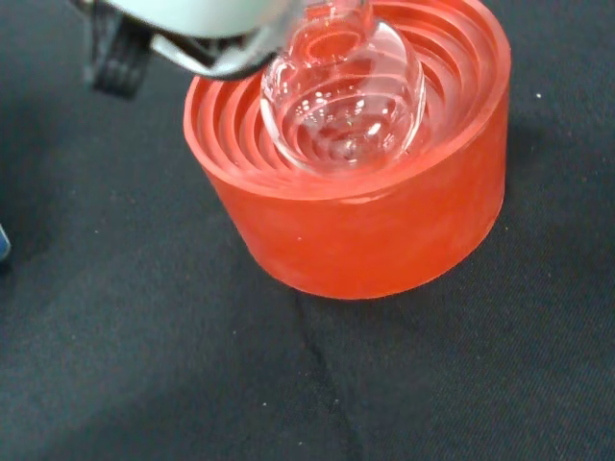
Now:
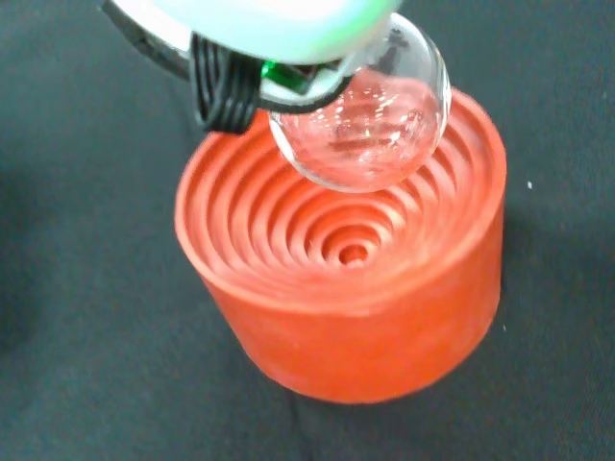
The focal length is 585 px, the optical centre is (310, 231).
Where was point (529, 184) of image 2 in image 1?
[539, 95]
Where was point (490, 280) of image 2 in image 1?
[491, 177]
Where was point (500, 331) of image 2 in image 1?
[501, 231]
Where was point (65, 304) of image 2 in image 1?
[82, 217]
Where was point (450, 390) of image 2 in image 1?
[449, 286]
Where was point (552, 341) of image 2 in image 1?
[552, 239]
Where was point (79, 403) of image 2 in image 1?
[96, 304]
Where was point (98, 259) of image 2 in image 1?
[112, 176]
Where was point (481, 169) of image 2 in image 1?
[484, 63]
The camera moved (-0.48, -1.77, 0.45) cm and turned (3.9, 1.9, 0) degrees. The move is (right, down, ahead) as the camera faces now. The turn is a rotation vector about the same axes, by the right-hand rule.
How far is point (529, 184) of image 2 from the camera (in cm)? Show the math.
Same point in image 1: (539, 95)
Lens distortion: small
Corrected for the turn = (539, 95) rotated by (-3.9, -1.9, 0) degrees = (514, 138)
Disparity in y = 138 - 184 = -46 px
Pixels from centre = 138 - 231 = -93 px
Depth = (focal length · move down - pixels from centre · move ahead) / disparity = (585 · (-1.77) - (-93) · 0.45) / (-46) = (-1035.45 - (-41.85)) / (-46) = -993.6 / (-46) = 21.6 cm
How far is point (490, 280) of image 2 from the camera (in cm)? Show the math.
Same point in image 1: (491, 177)
Lens distortion: small
Corrected for the turn = (491, 177) rotated by (-3.9, -1.9, 0) degrees = (469, 217)
Disparity in y = 217 - 280 = -63 px
Pixels from centre = 217 - 231 = -14 px
Depth = (focal length · move down - pixels from centre · move ahead) / disparity = (585 · (-1.77) - (-14) · 0.45) / (-63) = (-1035.45 - (-6.3)) / (-63) = -1029.15 / (-63) = 16.3 cm
